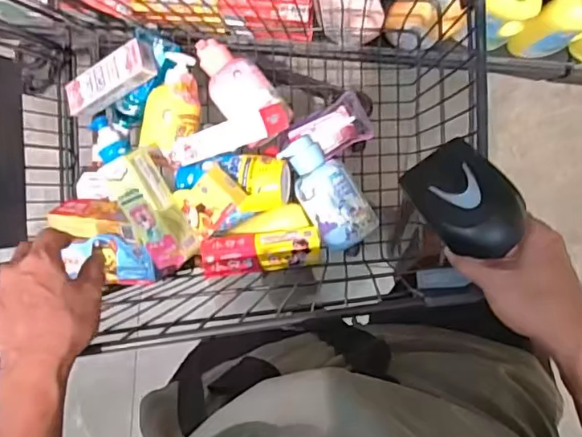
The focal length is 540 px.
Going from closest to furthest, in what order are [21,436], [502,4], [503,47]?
[21,436], [502,4], [503,47]

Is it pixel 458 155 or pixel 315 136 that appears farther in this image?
pixel 315 136

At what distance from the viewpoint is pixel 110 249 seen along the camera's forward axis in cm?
75.2

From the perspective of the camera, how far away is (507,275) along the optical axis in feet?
1.40

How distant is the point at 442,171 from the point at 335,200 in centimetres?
29.1

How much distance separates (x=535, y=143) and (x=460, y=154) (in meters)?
0.91

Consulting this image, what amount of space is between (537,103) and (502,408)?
0.95 m

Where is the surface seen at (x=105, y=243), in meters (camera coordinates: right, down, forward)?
(-0.259, 0.035, 0.753)

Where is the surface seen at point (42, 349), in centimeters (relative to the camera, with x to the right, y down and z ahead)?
(-18.5, 9.7, 40.0)

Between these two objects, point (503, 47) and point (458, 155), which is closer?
point (458, 155)

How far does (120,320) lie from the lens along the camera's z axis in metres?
0.55

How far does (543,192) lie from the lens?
1258 mm

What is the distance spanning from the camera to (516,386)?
0.47m

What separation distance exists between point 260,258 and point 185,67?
30.3 centimetres

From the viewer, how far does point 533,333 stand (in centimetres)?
40.8

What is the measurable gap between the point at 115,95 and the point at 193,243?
0.25m

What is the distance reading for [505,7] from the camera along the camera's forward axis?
94.5 cm

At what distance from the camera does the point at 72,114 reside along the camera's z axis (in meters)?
0.81

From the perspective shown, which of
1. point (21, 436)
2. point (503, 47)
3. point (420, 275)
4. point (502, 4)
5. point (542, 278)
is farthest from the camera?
point (503, 47)

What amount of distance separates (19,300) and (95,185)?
430 mm

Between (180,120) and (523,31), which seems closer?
(180,120)

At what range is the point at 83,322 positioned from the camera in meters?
0.43

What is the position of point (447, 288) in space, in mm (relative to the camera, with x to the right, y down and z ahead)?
(149, 67, 520)
